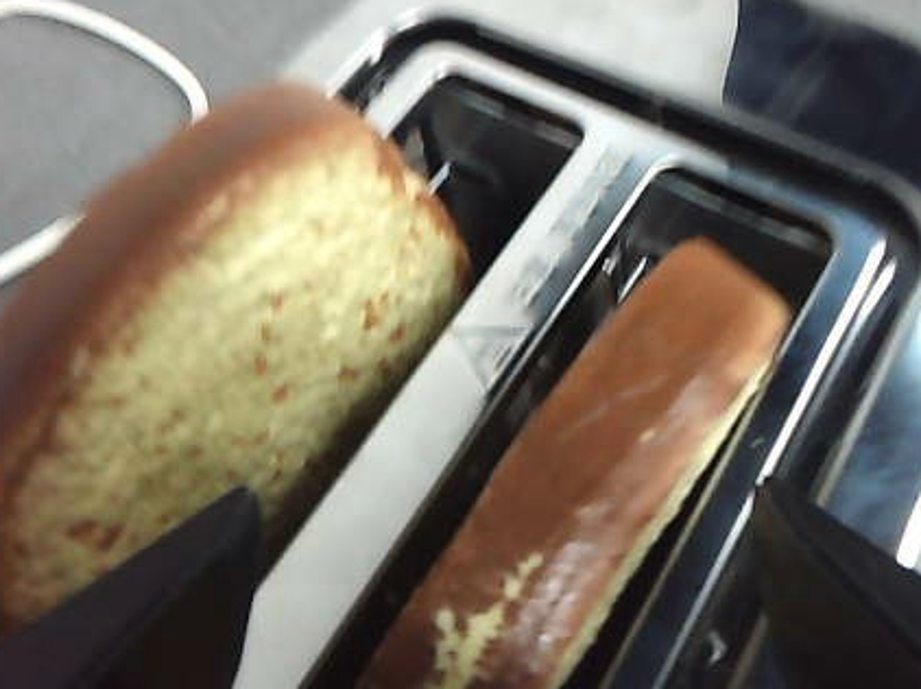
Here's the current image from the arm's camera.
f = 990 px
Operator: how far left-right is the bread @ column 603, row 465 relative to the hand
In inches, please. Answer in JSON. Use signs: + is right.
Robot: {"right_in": 0.4}
